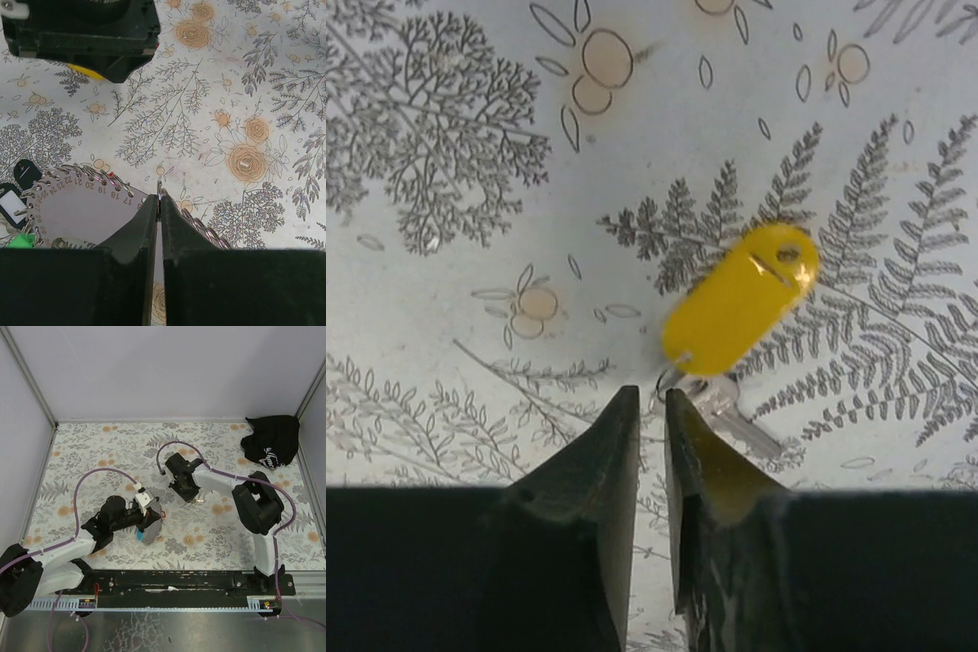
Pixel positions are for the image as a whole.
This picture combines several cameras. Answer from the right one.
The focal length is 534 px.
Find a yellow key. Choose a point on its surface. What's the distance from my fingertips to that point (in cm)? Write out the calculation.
Where the fingertips would meet: at (651, 399), depth ≈ 14.9 cm
Yellow key: at (737, 315), depth ≈ 14.0 cm
Ahead = object depth - fingertip depth = 14.0 - 14.9 = -0.9 cm
Right of the fingertips ≈ 2.3 cm
Down from the fingertips ≈ -2.3 cm
Straight-line distance = sqrt(ahead^2 + right^2 + down^2) = sqrt((-0.9)^2 + 2.3^2 + (-2.3)^2) = 3.4 cm
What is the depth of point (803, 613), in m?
0.030
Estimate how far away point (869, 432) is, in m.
0.181
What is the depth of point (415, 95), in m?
0.105
